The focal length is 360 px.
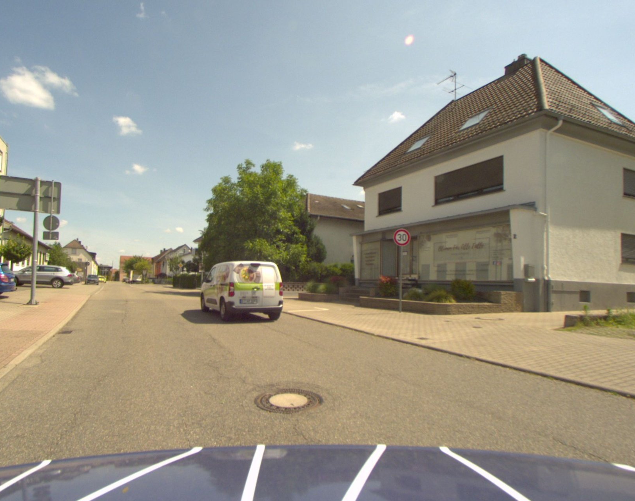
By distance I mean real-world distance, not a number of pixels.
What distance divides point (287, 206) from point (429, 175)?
1022cm

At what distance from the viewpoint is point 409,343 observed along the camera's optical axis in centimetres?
818

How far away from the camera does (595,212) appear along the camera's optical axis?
1694 cm

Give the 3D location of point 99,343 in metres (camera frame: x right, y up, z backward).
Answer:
(-4.99, -2.11, -7.35)

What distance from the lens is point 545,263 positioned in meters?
15.0

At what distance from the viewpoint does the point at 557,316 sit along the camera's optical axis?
14.3 meters

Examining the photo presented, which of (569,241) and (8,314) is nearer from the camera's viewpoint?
(8,314)

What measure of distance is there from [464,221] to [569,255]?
3938mm

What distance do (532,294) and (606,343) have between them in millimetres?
6695

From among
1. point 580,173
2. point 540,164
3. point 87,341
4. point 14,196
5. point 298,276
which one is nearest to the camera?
point 87,341

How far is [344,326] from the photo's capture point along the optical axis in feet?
34.9

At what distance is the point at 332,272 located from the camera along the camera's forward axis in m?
26.4

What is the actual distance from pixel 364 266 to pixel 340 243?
330 inches

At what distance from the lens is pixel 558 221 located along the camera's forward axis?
51.1ft

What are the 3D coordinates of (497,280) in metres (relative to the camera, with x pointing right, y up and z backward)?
(6.94, -1.23, -15.49)

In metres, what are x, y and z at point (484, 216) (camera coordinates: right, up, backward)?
(6.41, 1.30, -15.55)

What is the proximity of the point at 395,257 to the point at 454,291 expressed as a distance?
716 centimetres

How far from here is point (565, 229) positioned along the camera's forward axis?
15.8 m

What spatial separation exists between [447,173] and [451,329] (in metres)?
10.6

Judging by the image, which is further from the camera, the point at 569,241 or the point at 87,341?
the point at 569,241

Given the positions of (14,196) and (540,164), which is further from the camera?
(540,164)

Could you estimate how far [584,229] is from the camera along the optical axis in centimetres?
1645

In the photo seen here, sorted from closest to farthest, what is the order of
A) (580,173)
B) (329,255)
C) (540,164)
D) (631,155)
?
(540,164)
(580,173)
(631,155)
(329,255)
